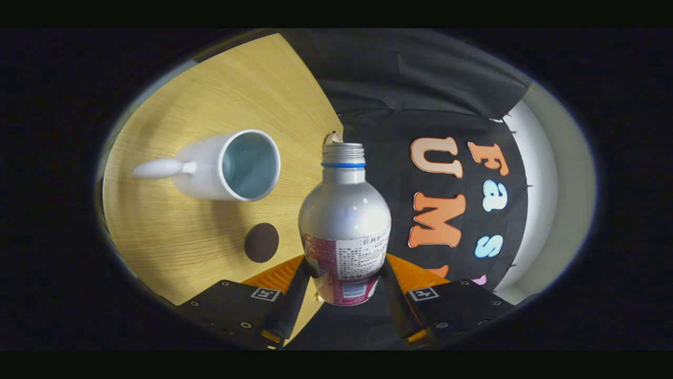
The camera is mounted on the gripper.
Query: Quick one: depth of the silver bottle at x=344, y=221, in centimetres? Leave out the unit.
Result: 9.5
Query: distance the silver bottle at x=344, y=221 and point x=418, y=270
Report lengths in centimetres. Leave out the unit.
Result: 7.4
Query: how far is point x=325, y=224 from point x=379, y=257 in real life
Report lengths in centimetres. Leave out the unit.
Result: 5.2
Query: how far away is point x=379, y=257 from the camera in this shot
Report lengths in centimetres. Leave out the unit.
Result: 11.3
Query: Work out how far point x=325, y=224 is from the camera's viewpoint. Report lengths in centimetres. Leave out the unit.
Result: 9.7
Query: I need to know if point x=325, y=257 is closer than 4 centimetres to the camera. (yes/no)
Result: no
